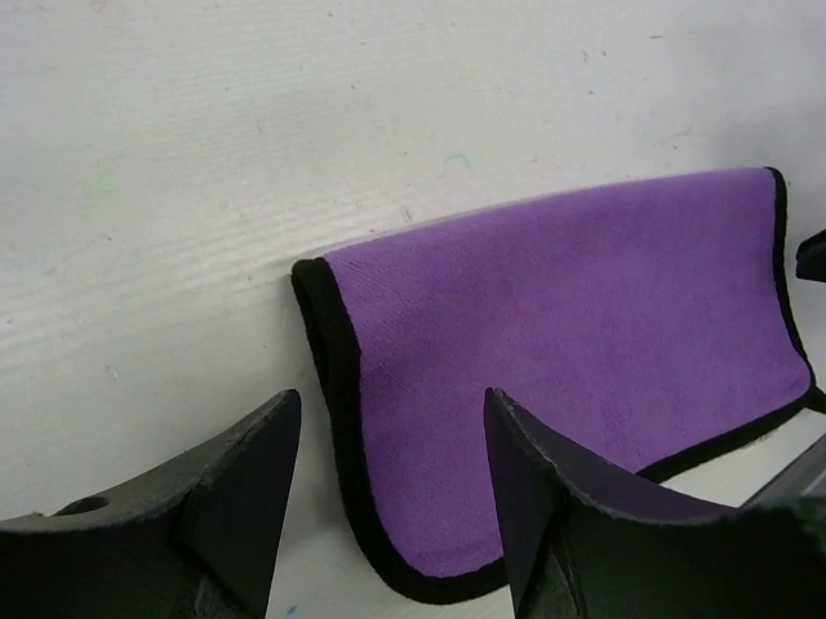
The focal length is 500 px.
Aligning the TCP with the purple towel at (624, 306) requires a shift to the right.
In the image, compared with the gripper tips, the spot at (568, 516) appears lower.
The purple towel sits 251 millimeters from the camera.
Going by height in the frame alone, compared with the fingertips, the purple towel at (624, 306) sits higher.
